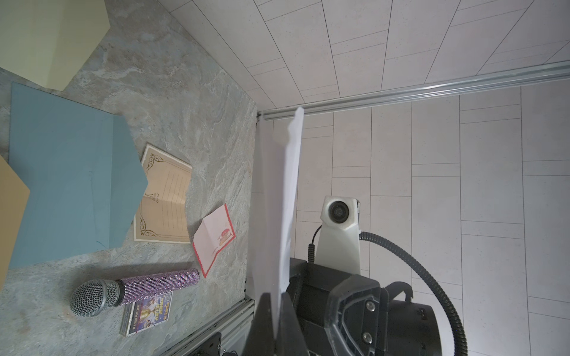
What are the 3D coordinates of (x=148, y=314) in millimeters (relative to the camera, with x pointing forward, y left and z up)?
(391, 252, -235)

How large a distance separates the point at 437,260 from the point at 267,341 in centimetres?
71.3

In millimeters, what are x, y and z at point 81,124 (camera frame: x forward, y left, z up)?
(305, 300, 91)

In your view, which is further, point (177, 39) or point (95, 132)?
point (177, 39)

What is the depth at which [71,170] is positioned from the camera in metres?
0.30

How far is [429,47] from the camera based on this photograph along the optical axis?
474mm

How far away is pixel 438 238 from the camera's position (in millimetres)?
580

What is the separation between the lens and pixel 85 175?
12.31 inches

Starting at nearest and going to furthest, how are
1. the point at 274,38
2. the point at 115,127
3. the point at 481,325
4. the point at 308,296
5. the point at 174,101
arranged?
the point at 308,296, the point at 115,127, the point at 174,101, the point at 274,38, the point at 481,325

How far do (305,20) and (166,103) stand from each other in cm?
35.0

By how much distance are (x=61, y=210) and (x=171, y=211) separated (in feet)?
0.59

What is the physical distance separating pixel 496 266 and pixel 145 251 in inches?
33.94

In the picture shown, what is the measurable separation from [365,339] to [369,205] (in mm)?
560

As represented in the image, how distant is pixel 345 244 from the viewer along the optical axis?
0.23 meters

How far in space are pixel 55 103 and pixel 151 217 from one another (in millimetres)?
213

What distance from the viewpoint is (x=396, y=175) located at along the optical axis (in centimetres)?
63.5

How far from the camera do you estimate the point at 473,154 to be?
563 millimetres

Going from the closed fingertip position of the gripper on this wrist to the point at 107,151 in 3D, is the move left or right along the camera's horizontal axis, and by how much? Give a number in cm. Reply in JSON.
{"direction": "left", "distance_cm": 28.7}

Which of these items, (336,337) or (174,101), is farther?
(174,101)

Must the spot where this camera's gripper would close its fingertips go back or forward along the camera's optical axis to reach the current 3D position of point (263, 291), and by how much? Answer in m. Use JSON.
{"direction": "back", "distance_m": 0.030}

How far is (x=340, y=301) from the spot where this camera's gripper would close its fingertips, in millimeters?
65

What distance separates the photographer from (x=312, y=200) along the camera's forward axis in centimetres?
73.9

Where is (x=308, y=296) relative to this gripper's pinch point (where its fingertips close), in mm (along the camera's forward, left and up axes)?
(106, -33, -53)

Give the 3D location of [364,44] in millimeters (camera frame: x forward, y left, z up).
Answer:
(482, -213, 326)

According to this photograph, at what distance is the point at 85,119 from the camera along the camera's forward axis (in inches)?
12.22

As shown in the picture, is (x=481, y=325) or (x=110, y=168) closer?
(x=110, y=168)

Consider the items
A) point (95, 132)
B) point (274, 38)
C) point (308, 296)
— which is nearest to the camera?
point (308, 296)
